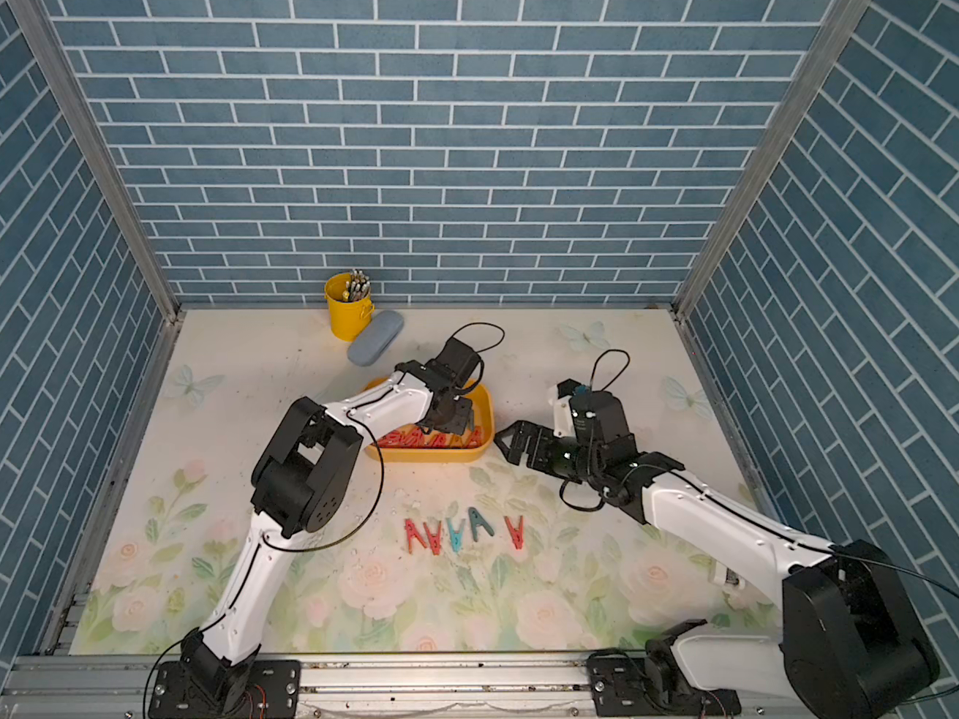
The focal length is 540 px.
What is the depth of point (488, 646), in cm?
79.4
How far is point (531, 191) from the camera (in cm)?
104.0
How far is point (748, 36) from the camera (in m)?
0.834
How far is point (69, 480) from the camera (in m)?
0.906
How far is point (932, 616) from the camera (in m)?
0.681
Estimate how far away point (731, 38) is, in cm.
83.7
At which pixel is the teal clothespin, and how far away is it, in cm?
(477, 521), 90.7 cm
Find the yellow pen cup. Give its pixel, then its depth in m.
(351, 308), 1.095 m
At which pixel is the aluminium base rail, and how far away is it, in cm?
(518, 718), 73.6 cm
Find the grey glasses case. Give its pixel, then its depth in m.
(373, 341), 1.138 m
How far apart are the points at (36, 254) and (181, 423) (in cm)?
39.3
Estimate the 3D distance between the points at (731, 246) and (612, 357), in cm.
62.9
